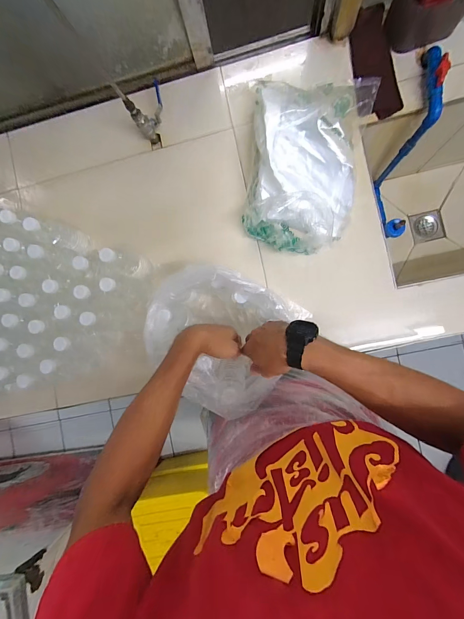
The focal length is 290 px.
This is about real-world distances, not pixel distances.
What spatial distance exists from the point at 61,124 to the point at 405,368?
43.87 inches

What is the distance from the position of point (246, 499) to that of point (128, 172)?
29.48 inches

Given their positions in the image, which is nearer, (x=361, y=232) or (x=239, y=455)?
(x=239, y=455)

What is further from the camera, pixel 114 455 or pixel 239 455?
pixel 239 455

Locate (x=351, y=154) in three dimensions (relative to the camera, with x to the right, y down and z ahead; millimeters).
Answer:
(274, -357, 659)

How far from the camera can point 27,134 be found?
827 mm

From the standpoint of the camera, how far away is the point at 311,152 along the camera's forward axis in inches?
24.72

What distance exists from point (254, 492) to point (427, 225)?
113.0 centimetres

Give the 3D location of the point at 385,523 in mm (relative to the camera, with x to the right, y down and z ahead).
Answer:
(117, 163, 218)

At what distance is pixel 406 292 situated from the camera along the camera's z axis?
2.190 ft

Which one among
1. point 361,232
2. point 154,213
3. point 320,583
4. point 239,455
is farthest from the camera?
point 154,213

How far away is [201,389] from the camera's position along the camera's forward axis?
519 millimetres

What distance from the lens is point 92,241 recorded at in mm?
754

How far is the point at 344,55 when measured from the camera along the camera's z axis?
0.692 meters

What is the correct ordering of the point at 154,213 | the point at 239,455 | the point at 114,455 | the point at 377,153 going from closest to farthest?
the point at 114,455, the point at 239,455, the point at 154,213, the point at 377,153

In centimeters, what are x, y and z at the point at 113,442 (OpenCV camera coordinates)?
(-14.9, 16.7, 36.1)

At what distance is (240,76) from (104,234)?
0.534 meters

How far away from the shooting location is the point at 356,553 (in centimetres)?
21.0

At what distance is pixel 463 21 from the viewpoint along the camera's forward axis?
62.3 cm

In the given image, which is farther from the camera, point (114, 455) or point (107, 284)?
point (107, 284)

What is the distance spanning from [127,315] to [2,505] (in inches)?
39.49

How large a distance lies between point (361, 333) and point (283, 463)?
55.6cm

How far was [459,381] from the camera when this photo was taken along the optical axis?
142.4cm
